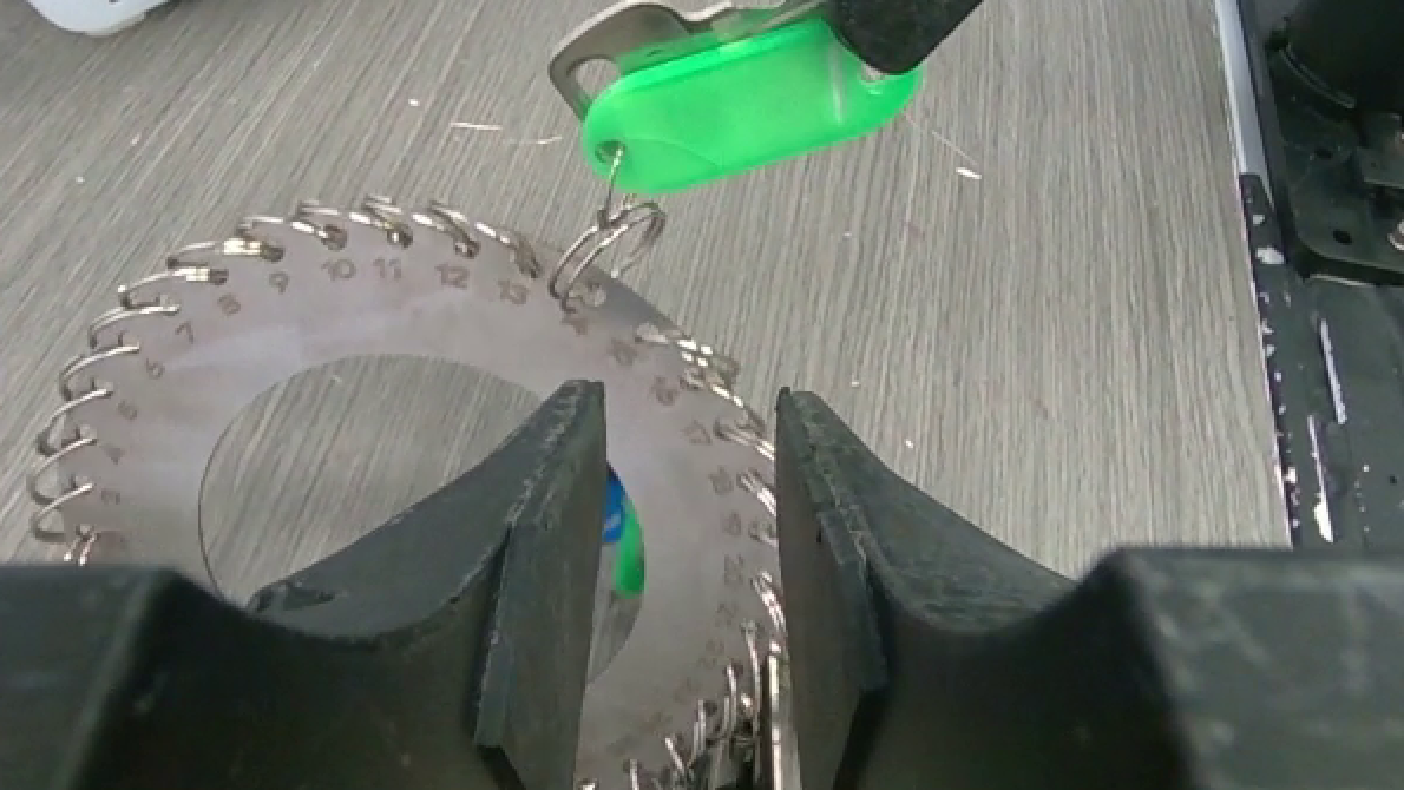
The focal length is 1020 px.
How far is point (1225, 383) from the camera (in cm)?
30.7
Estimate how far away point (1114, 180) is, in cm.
35.7
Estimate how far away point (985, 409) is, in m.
0.29
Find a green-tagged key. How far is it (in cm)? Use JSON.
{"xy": [744, 90], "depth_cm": 13.6}
